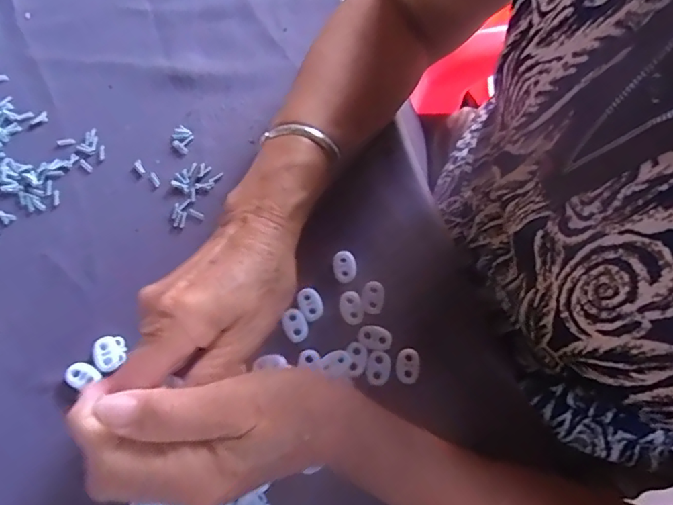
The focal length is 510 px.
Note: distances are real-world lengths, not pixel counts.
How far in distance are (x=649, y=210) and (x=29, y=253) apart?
0.374 metres

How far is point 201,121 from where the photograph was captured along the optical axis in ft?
1.314

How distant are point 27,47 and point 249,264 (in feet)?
1.046

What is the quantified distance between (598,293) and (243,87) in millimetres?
307

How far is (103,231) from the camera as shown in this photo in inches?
14.42

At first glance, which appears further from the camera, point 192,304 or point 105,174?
point 105,174

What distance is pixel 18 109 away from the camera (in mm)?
400

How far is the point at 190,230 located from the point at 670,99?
0.295 m

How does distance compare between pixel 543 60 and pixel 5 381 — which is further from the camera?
pixel 5 381

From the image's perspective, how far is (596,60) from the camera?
21.9 cm

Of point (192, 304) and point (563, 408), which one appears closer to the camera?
point (192, 304)

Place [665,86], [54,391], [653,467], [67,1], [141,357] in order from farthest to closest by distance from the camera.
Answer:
[67,1] → [653,467] → [54,391] → [141,357] → [665,86]

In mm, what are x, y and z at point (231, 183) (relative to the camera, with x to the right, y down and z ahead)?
(-79, -52, 384)

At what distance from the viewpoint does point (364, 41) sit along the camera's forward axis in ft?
1.111

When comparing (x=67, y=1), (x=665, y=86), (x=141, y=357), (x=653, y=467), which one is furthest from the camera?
(x=67, y=1)

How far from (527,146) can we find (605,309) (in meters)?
0.102

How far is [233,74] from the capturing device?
1.368 feet

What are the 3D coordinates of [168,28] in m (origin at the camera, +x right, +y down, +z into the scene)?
(-0.143, -0.191, 0.436)

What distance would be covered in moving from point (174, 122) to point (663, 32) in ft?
1.075

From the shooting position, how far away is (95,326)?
339 millimetres

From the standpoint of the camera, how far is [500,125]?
0.310m

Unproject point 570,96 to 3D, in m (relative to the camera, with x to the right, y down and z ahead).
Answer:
(0.109, -0.072, 0.236)

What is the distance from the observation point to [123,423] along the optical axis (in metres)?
0.218
